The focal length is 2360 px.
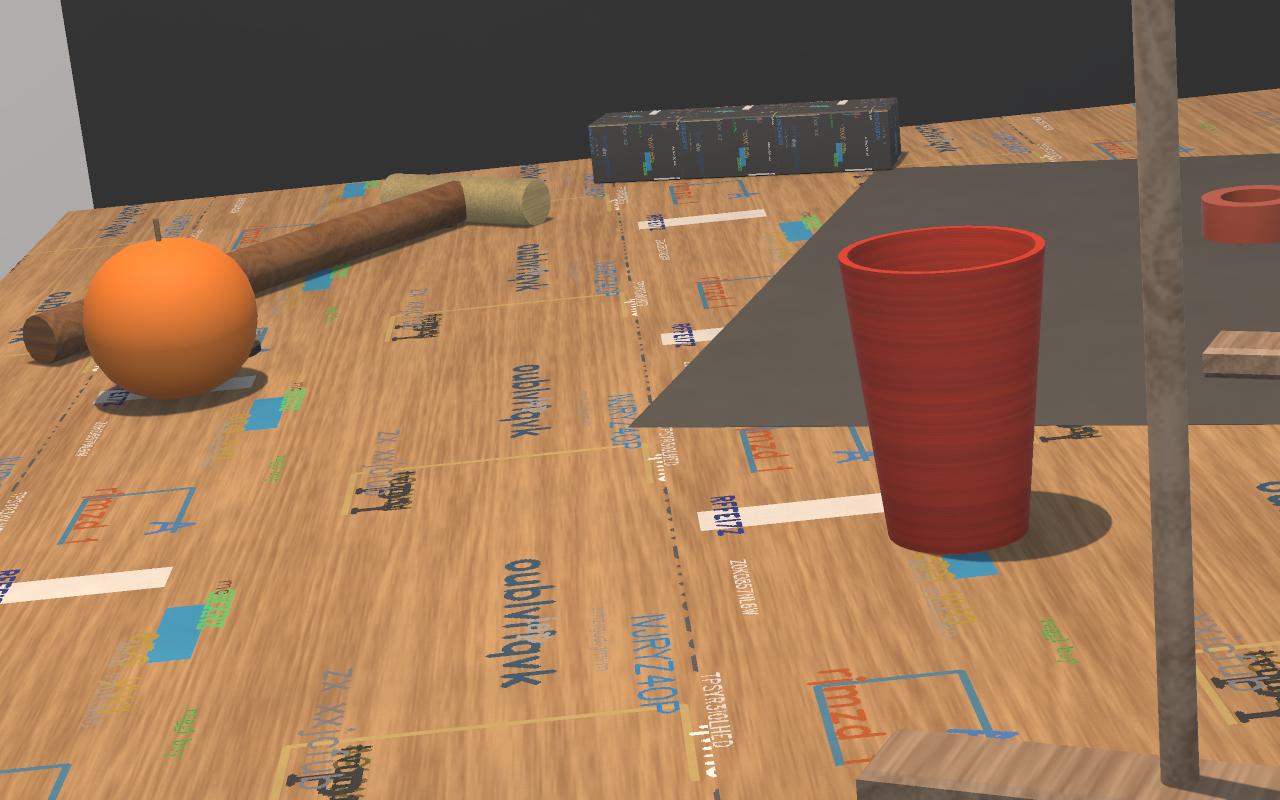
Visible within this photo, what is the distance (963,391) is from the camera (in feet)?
2.509

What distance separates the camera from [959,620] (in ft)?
2.397

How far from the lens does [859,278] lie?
0.767m

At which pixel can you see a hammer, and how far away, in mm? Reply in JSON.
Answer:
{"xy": [339, 241], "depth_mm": 1305}

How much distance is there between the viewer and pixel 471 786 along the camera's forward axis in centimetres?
64.9

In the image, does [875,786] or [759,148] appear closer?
[875,786]

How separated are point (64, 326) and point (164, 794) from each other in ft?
1.752

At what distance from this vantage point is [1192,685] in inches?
22.58

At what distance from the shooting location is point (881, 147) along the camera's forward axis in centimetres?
143.1

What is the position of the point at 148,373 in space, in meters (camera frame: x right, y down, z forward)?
(-0.217, -0.012, 1.044)

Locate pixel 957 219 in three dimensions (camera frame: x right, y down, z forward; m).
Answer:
(0.172, -0.098, 1.283)

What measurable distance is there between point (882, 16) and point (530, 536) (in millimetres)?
933

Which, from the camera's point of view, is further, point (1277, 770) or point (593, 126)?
point (593, 126)

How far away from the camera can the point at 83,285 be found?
133.5 centimetres

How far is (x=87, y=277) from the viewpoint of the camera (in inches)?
53.37

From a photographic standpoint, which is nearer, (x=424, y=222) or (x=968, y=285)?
(x=968, y=285)

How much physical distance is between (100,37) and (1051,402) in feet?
3.119

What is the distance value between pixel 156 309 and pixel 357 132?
0.684 m
